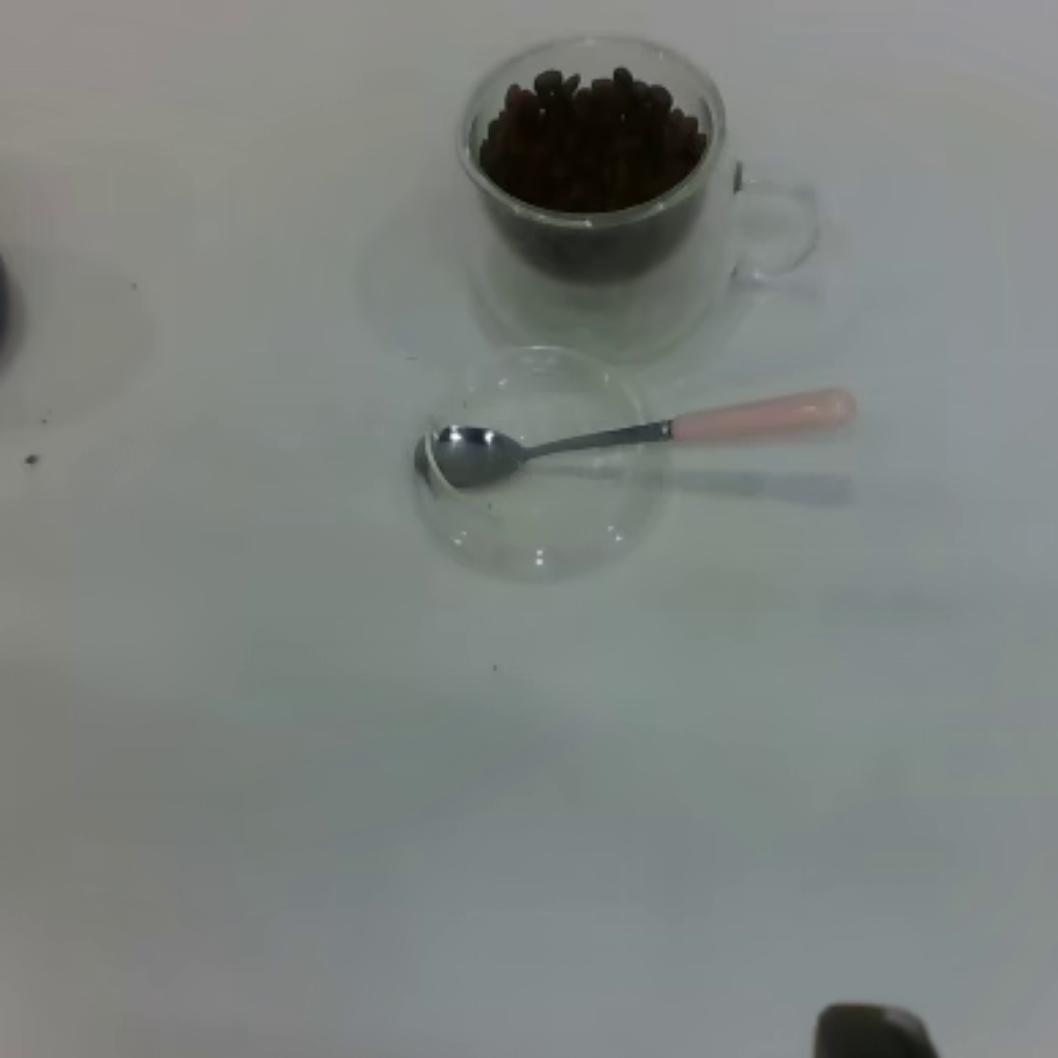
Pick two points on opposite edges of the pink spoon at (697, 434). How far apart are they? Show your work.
Physical span ≈ 14.2 cm
Edges: (433, 460), (848, 420)
Span in pixels = √((848 − 433)² + (460 − 420)²) = 417 px
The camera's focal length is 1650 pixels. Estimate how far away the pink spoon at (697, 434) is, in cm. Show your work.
Distance = focal length × physical span ÷ span in pixels = 1650 × 14.2 ÷ 417 = 56.2 cm
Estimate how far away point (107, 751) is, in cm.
52.1
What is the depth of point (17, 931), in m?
0.49
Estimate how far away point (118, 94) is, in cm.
65.4
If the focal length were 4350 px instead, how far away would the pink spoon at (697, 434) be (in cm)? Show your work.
Distance = focal length × physical span ÷ span in pixels = 4350 × 14.2 ÷ 417 = 148.1 cm
